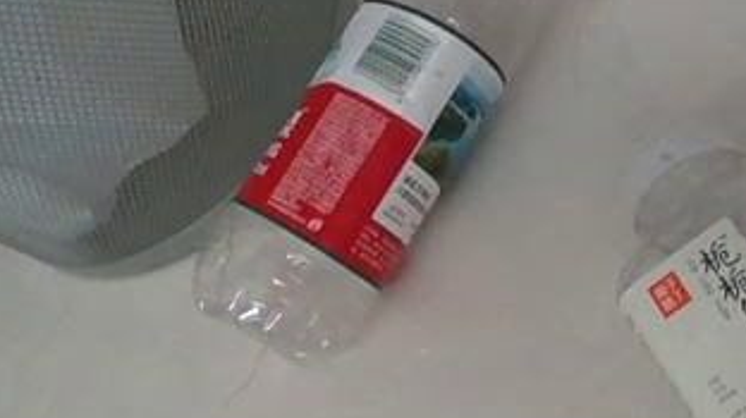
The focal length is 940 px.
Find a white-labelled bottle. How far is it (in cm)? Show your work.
Pixel: (300, 261)
Edges: (339, 42), (481, 127)
Apparent size = sqrt((481 - 339)^2 + (127 - 42)^2) = 165 px
Actual size: about 5.9 cm
Depth = focal length * actual size / apparent size = 940 * 5.9 / 165 = 33.6 cm
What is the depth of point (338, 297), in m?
0.323
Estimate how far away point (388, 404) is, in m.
0.333
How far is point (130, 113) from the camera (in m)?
0.338
